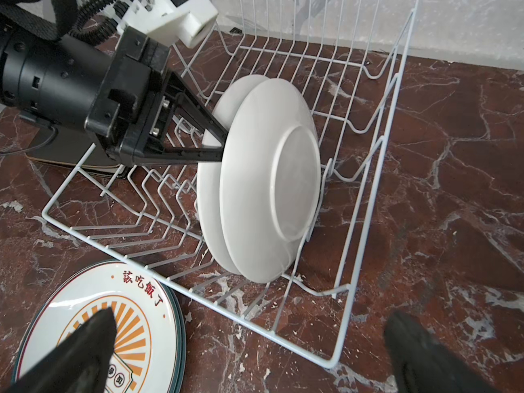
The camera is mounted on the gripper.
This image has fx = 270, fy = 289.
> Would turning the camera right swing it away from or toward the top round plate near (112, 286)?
Away from
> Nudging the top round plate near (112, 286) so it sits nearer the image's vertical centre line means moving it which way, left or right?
Right
